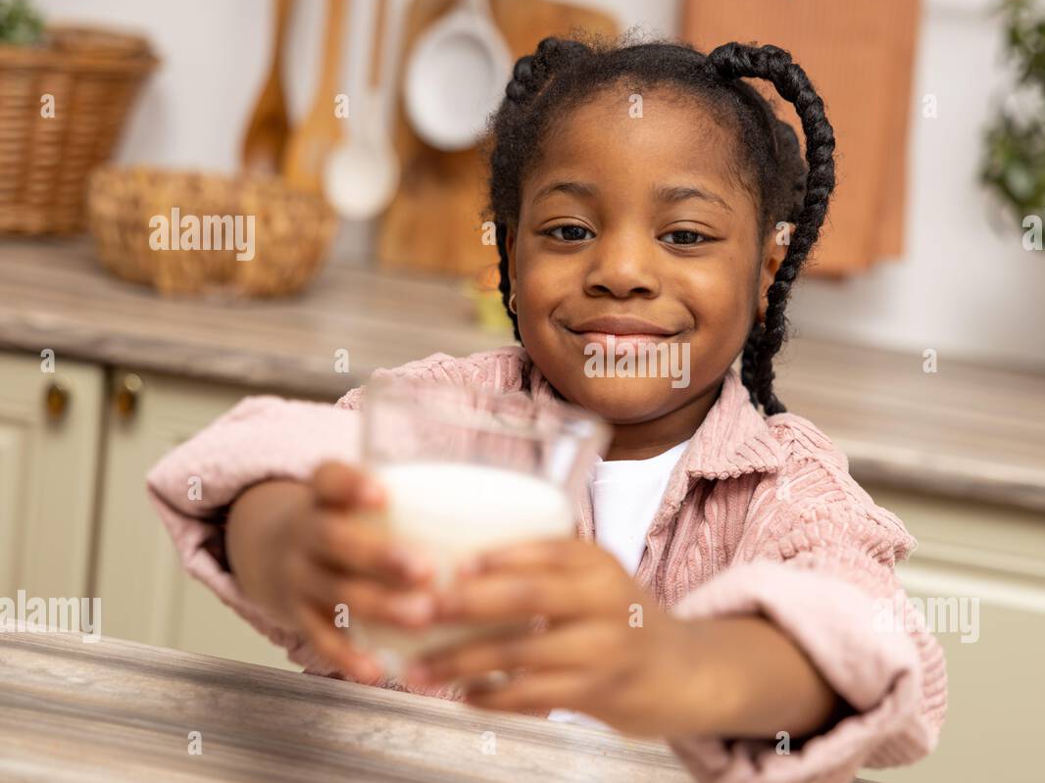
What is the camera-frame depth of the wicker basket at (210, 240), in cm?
168.3
